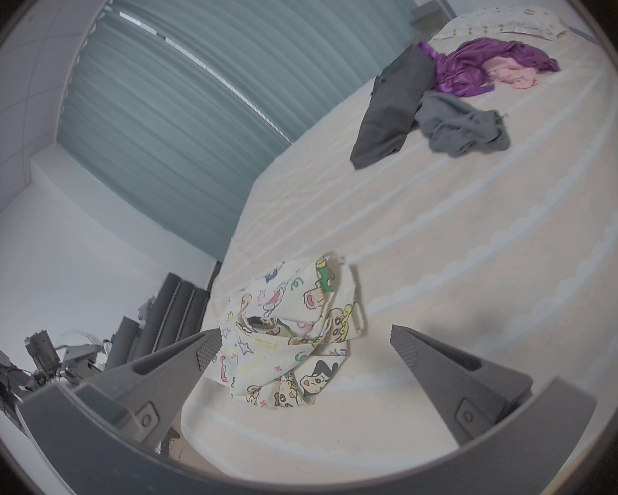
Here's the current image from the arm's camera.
- camera to the surface at [358, 166] distance pls
(in m)
- The depth is 0.36 meters.
- What's the distance from my viewpoint to the surface at [170, 172]? (in m)
- I'd estimate 1.37 meters.
- From this vantage point, how far off is the surface at [226, 162]? (in m)
- Its depth is about 1.41 meters.
- How far away does the surface at [211, 157] sit from the point where this was shot? (in m)
- 1.35 meters, roughly.
